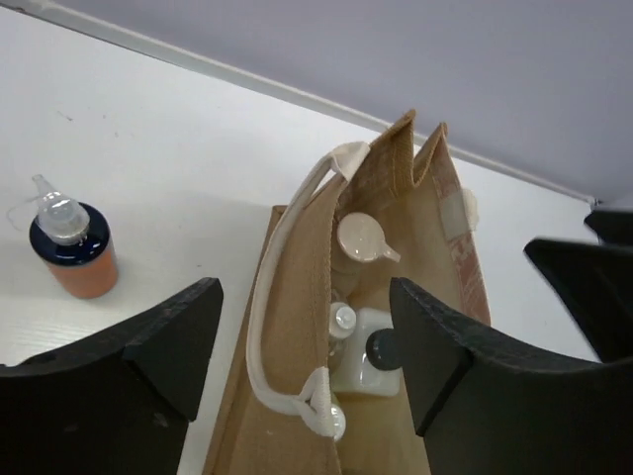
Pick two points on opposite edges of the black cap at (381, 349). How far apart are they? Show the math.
Actual size ≈ 3.3 cm
Endpoints: (378, 331), (386, 370)
Apparent size = √((386 - 378)² + (370 - 331)²) = 40 px
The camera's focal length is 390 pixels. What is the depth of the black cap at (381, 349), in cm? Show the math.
Distance = focal length × actual size / apparent size = 390 × 3.3 / 40 = 32.2 cm
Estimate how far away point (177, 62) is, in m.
0.559
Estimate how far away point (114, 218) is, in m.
0.449
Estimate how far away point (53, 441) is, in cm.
6.2
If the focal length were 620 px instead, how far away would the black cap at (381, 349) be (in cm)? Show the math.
Distance = focal length × actual size / apparent size = 620 × 3.3 / 40 = 51.1 cm
